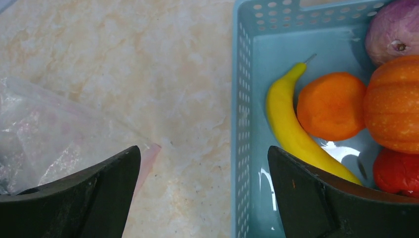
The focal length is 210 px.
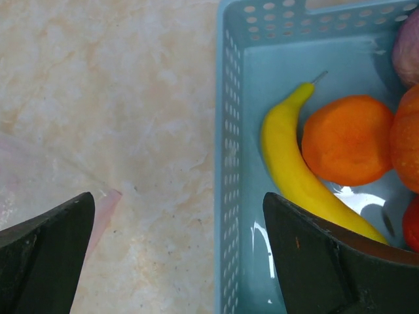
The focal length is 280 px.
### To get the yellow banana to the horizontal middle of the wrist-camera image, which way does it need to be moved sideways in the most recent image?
Left

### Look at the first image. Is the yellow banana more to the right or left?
Right

